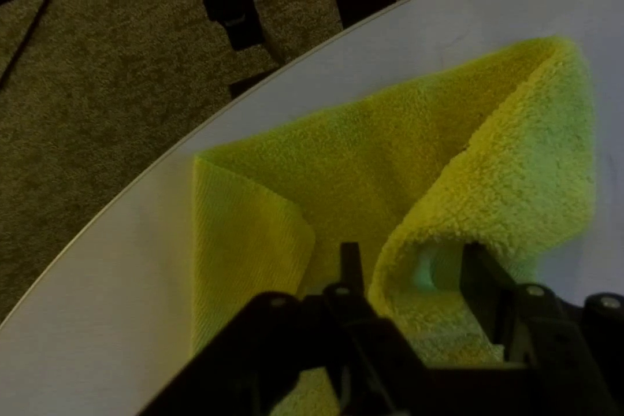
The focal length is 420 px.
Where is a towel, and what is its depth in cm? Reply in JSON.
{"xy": [427, 163], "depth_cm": 21.6}
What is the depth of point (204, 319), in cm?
23.8
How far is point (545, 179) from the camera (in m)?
0.173
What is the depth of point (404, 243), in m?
0.171
